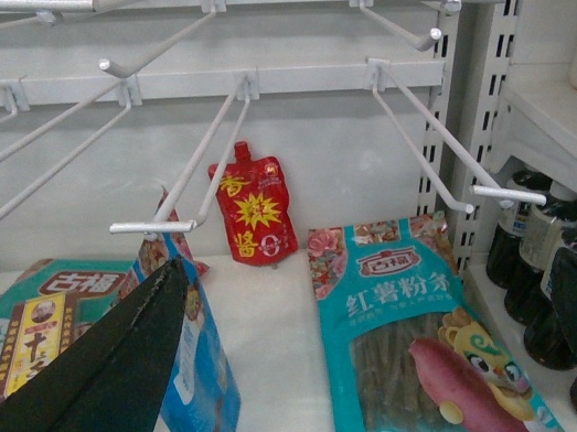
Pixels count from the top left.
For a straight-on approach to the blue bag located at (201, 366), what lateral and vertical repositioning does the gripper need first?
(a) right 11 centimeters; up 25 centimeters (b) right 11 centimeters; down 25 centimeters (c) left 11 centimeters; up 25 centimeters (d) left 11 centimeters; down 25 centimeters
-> d
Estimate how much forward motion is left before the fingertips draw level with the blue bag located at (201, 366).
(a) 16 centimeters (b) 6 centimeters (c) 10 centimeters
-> a
